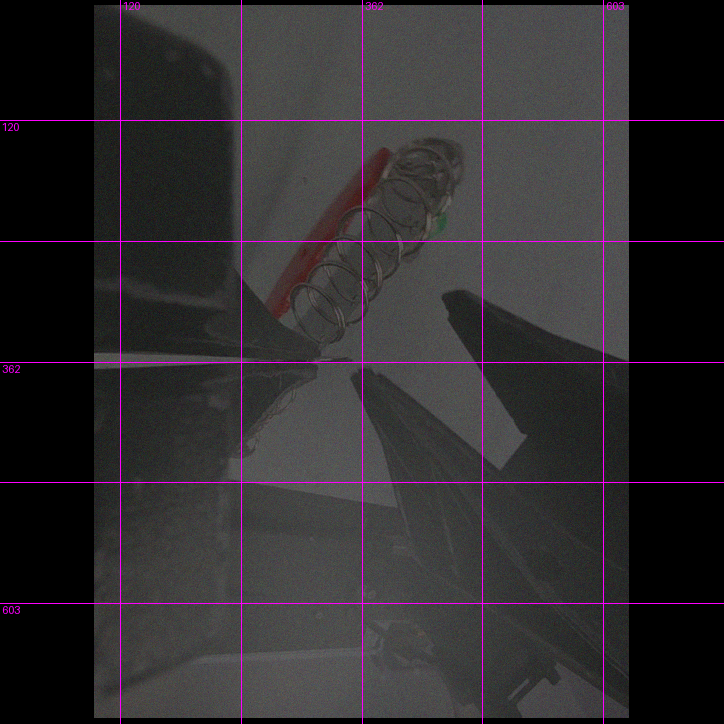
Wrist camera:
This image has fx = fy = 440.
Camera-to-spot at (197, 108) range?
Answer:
Somewhere near 0.033 m.
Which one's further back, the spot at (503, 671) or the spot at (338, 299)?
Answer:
I'd go with the spot at (503, 671).
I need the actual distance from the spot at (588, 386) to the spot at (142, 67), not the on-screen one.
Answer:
roughly 0.160 m
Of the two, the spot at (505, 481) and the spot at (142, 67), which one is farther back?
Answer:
It would be the spot at (505, 481).
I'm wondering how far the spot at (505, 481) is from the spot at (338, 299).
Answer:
That's roughly 0.077 m.
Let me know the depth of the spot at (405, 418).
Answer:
I'd estimate 0.143 m.
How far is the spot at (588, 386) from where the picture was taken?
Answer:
Around 0.154 m.
